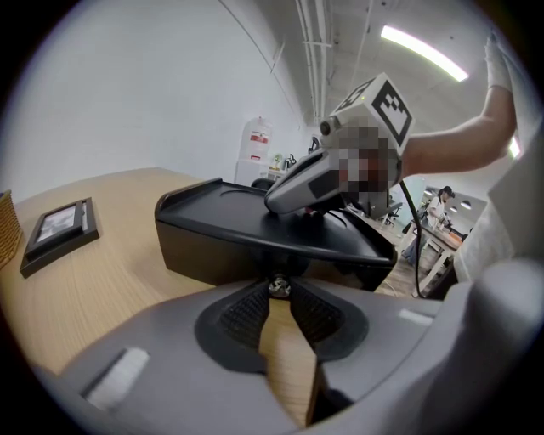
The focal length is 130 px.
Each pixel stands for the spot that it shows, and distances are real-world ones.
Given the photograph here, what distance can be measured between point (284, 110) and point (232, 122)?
4.708 ft

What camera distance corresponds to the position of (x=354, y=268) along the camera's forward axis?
0.102 meters

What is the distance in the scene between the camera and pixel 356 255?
0.102 meters

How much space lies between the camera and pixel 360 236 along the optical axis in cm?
14.1

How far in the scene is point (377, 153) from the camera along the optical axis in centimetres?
8.8

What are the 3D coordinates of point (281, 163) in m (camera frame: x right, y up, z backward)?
(0.173, 1.121, -2.571)

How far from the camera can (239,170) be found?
1.361 m

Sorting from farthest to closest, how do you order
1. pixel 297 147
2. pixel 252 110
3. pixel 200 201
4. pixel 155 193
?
pixel 297 147 → pixel 252 110 → pixel 155 193 → pixel 200 201

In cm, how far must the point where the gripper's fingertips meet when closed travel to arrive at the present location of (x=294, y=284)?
1.6

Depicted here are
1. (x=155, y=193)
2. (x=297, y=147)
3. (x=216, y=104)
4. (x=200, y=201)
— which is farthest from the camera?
(x=297, y=147)

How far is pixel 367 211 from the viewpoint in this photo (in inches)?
5.33

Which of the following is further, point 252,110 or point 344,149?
point 252,110

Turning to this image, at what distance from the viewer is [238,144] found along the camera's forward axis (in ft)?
4.058

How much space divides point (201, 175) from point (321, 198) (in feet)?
3.624

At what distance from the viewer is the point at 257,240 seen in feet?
0.316

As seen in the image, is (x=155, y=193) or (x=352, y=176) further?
(x=155, y=193)

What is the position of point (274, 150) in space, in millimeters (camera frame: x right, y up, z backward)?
(25, 1186, -2147)

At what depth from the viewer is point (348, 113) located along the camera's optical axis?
95 millimetres

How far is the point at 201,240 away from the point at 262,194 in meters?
0.136

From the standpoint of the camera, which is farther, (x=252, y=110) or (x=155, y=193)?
(x=252, y=110)

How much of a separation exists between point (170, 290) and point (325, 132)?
0.240 meters

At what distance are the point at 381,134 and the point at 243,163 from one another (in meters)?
1.415

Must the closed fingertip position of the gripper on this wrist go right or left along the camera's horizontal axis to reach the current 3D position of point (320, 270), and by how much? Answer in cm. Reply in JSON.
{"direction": "right", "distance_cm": 3.3}

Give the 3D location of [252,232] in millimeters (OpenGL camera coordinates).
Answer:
(-17, -13, -101)

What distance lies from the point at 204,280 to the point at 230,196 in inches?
4.19

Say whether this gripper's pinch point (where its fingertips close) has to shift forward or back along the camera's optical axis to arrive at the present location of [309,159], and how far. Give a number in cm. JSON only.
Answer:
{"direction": "forward", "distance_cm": 4.3}

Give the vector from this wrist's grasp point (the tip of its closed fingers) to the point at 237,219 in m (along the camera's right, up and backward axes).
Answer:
(-0.041, 0.051, -0.004)
